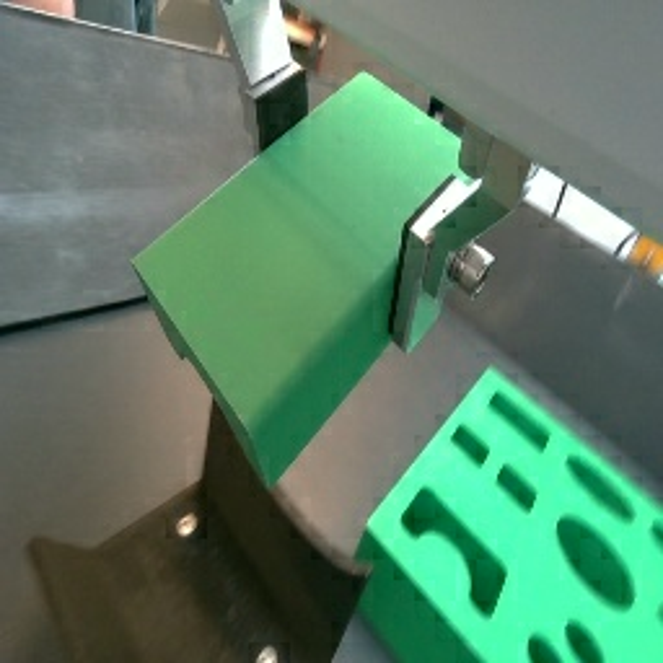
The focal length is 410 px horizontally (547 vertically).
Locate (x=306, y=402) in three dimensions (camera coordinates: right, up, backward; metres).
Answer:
(-0.004, -0.014, -0.107)

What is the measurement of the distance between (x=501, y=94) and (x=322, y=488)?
27.5cm

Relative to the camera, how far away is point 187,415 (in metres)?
0.314

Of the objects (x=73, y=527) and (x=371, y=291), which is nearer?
(x=371, y=291)

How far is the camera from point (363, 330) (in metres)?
0.114

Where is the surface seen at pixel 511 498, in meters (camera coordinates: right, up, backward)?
(0.147, -0.098, -0.314)

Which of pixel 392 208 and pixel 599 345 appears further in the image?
pixel 599 345

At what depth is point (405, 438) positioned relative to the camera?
37.6 cm

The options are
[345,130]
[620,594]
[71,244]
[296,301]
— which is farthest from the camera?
[71,244]

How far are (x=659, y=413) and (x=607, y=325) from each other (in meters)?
0.088

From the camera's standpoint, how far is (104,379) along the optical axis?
12.29 inches

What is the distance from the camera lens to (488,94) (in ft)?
0.209

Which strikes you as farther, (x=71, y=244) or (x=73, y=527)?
(x=71, y=244)

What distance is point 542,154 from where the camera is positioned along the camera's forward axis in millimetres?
61

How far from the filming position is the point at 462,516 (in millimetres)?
263

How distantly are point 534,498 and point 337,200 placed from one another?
10.51 inches

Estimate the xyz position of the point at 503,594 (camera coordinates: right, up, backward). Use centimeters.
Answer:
(10.4, -11.5, -23.2)

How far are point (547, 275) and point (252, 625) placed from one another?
46.8 centimetres

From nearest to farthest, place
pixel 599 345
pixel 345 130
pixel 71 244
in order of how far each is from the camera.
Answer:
pixel 345 130 → pixel 71 244 → pixel 599 345

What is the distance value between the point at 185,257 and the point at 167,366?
0.818 ft

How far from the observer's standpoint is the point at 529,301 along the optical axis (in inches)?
20.66

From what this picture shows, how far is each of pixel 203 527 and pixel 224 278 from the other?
181 mm

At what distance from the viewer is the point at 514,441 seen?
33.5 cm
